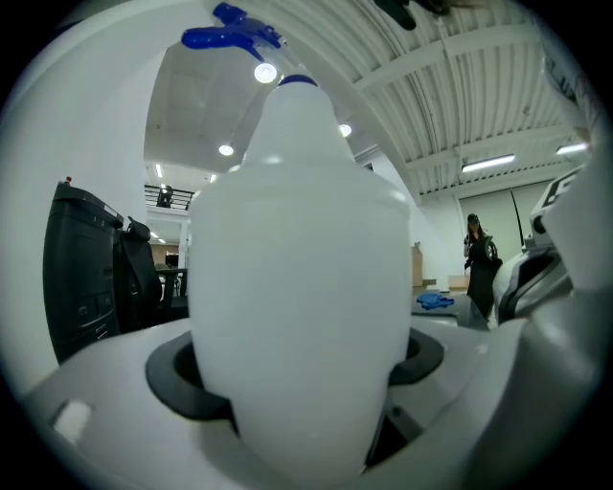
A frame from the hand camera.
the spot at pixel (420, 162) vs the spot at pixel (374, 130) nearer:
the spot at pixel (374, 130)
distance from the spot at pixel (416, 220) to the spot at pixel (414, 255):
1.02 m
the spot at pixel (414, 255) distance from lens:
3.58 m
